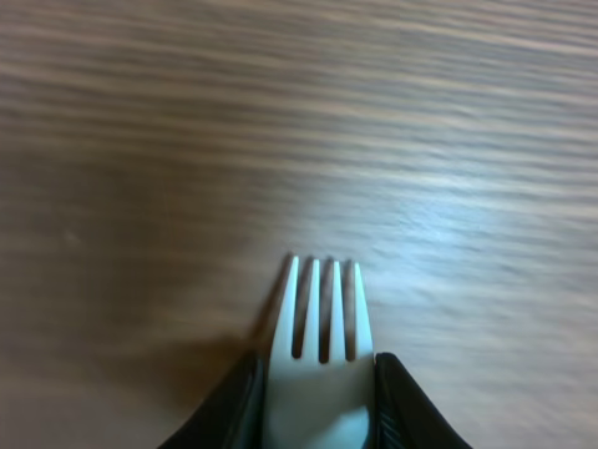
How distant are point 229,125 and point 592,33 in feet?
0.36

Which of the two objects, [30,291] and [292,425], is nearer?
[292,425]

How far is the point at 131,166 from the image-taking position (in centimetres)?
10.6

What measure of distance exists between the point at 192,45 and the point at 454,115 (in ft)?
0.24

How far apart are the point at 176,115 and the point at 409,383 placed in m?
0.09

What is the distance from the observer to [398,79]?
11.0 cm

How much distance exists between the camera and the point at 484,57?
0.366 ft

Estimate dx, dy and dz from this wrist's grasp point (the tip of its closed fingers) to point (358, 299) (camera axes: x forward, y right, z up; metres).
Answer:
(0.011, 0.011, 0.014)

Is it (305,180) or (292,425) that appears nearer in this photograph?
(292,425)

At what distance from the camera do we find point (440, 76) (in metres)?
0.11

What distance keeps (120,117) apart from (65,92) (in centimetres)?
1.5

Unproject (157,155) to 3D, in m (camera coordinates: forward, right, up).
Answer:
(0.107, -0.036, 0.018)

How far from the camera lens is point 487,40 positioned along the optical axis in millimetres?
111

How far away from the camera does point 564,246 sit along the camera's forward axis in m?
0.11

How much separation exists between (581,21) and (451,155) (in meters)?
0.06

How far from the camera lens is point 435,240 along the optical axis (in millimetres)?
111

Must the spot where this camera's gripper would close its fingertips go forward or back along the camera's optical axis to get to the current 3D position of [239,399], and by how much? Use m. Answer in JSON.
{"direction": "back", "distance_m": 0.025}

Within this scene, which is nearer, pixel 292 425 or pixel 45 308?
pixel 292 425

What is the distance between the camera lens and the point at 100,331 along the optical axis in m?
0.11

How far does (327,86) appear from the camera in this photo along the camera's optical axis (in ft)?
0.36

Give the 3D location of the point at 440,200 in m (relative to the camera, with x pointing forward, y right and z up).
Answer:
(0.111, 0.040, 0.007)

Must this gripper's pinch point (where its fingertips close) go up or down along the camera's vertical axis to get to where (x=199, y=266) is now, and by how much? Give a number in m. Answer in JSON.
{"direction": "up", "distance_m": 0.023}

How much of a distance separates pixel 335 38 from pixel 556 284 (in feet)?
0.31

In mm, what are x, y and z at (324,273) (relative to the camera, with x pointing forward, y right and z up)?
(109, 7, -13)

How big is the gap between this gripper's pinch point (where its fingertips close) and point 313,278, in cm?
2.3
